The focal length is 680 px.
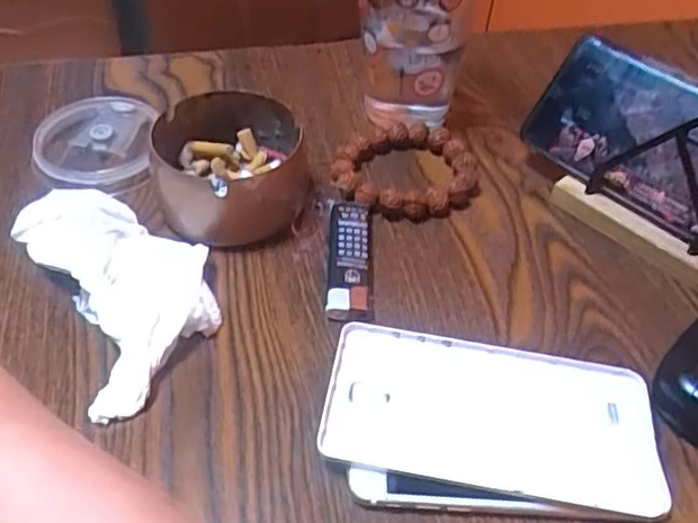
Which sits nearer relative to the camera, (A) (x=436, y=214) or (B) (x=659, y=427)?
(B) (x=659, y=427)

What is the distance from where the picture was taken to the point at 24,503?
20.1 cm

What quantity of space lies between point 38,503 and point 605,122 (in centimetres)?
35.3

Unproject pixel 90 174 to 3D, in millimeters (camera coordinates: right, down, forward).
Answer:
(-153, -52, 400)

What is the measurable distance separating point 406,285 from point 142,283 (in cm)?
13.9

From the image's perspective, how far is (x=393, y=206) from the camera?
0.397 m

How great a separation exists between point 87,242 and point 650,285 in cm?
31.2

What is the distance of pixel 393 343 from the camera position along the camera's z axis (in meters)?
0.326

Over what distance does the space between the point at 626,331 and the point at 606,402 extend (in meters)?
0.059

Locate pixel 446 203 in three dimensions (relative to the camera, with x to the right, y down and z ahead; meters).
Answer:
(0.058, -0.035, 0.406)

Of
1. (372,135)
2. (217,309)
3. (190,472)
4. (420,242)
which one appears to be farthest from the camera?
(372,135)

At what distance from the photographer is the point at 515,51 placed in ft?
1.771

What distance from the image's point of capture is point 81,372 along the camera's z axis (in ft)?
1.046

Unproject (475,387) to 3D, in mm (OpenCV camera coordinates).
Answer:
(59, 59, 316)

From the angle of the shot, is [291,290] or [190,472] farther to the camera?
[291,290]

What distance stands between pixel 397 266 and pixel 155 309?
0.432 ft

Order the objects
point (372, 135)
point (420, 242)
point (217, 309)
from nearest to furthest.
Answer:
point (217, 309), point (420, 242), point (372, 135)

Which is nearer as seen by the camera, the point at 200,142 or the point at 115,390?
the point at 115,390

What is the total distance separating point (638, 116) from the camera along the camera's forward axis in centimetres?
39.6

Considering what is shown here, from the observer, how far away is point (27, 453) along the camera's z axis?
0.695ft

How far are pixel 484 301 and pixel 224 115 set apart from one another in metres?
0.190

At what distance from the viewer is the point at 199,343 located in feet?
1.107

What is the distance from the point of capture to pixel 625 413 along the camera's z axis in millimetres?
310
